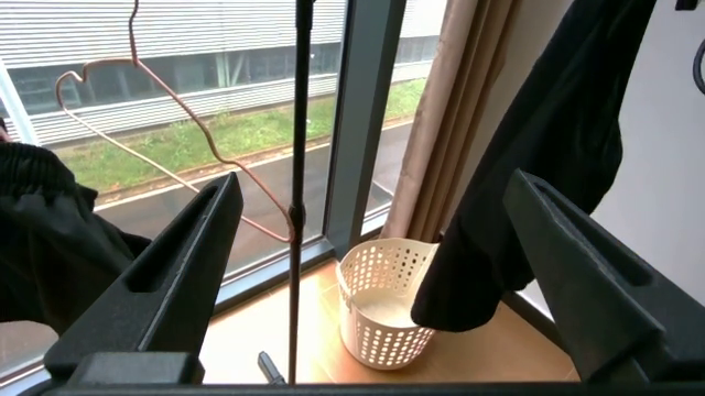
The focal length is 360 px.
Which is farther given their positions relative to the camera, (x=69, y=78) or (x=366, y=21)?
(x=366, y=21)

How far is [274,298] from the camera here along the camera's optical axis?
1.15 metres

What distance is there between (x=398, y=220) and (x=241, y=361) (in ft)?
2.08

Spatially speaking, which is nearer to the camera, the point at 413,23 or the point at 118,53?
the point at 118,53

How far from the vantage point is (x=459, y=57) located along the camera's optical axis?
1.06 metres

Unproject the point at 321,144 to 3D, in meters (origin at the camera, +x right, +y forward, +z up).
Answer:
(-0.102, 1.273, 0.192)

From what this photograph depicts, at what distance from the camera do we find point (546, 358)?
1.03 m

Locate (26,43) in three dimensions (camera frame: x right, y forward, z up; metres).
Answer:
(-0.593, 0.654, 0.286)

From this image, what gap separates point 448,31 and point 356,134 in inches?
16.45

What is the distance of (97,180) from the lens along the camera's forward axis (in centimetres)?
86.5

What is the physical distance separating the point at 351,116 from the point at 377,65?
0.671 ft

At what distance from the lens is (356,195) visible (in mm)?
1313

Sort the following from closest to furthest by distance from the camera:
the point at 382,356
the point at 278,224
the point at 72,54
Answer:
the point at 72,54, the point at 382,356, the point at 278,224

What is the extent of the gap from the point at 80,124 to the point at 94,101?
0.06m

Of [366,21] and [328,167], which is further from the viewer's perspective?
[328,167]

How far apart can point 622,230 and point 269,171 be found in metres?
1.11

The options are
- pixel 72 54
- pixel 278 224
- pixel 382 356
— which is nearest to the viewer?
pixel 72 54

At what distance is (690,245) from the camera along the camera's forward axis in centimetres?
95.6

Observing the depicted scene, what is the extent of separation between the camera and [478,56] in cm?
106.5

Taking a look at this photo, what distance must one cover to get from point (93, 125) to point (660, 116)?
1394 mm

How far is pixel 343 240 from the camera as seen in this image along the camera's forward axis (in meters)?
1.43

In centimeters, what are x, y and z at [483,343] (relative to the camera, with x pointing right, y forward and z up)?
(39.5, 106.2, -43.2)

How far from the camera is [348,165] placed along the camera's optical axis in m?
1.29
